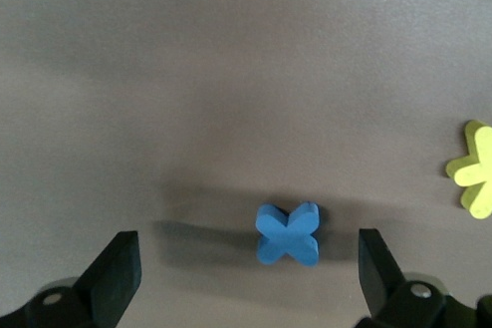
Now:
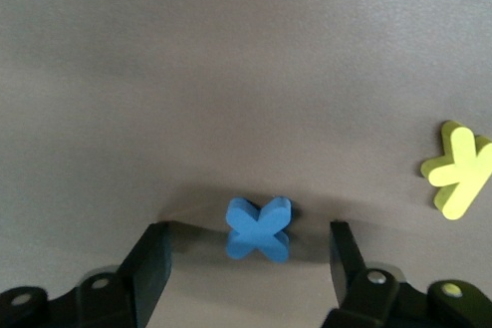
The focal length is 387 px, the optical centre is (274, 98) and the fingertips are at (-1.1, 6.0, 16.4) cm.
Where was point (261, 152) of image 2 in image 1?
[287, 158]
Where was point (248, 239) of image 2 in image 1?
[278, 244]
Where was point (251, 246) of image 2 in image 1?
[281, 252]
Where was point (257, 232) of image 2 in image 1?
[287, 238]
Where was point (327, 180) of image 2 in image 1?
[353, 184]
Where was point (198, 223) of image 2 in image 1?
[228, 228]
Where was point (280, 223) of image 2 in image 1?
[309, 228]
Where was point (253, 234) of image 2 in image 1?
[283, 240]
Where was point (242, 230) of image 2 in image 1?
[272, 236]
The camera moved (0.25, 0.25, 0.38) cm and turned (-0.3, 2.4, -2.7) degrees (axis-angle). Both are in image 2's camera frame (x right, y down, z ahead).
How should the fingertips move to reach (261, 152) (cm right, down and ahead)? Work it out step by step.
In image 1: (287, 158)
Lens distortion: small
With the camera's turn undone = (287, 158) rotated by (0.3, -2.4, 2.7) degrees = (268, 156)
Parallax in x = 268 - 261 = 7 px, too small to triangulate
Estimated depth ≈ 14.4 cm
Right of the camera = (x - centre x) * depth / focal length = (261 - 274) * 14.4 / 387 = -0.5 cm
Down from the camera = (y - centre y) * depth / focal length = (152 - 98) * 14.4 / 387 = 2.0 cm
Offset = (right, down, depth) - fingertips = (-0.5, 2.0, 14.4) - (-1.1, 6.0, 16.4) = (0.6, -4.0, -2.0) cm
Between the fingers? no
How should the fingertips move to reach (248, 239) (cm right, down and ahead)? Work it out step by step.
In image 1: (278, 244)
Lens distortion: small
With the camera's turn undone = (278, 244) rotated by (0.3, -2.4, 2.7) degrees = (255, 241)
Parallax in x = 255 - 248 = 7 px, too small to triangulate
Estimated depth ≈ 14.5 cm
Right of the camera = (x - centre x) * depth / focal length = (248 - 274) * 14.5 / 387 = -1.0 cm
Down from the camera = (y - centre y) * depth / focal length = (239 - 98) * 14.5 / 387 = 5.3 cm
Offset = (right, down, depth) - fingertips = (-1.0, 5.3, 14.5) - (-1.1, 6.0, 16.4) = (0.1, -0.7, -1.9) cm
Between the fingers? yes
